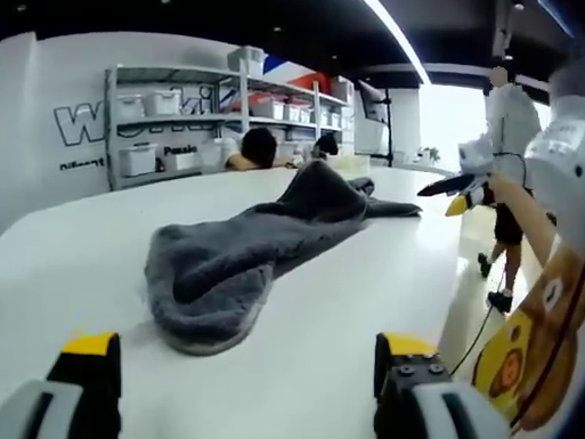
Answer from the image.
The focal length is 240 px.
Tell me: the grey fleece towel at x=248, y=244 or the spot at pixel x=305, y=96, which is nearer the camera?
grey fleece towel at x=248, y=244
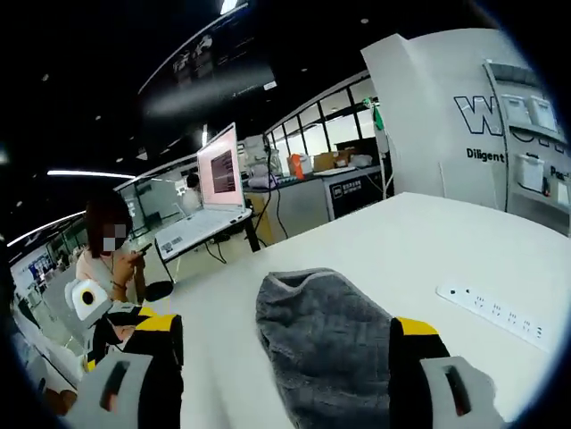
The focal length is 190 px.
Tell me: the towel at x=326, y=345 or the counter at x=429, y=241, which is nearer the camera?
towel
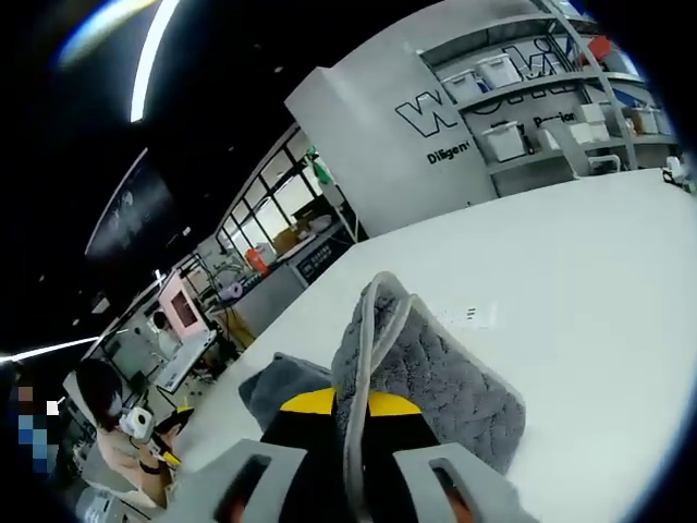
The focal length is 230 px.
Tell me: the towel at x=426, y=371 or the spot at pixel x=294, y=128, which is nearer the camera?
towel at x=426, y=371
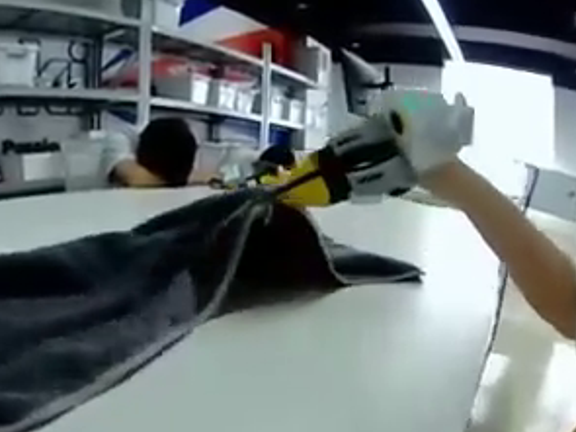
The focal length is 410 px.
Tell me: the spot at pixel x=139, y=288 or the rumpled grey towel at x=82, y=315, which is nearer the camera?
rumpled grey towel at x=82, y=315
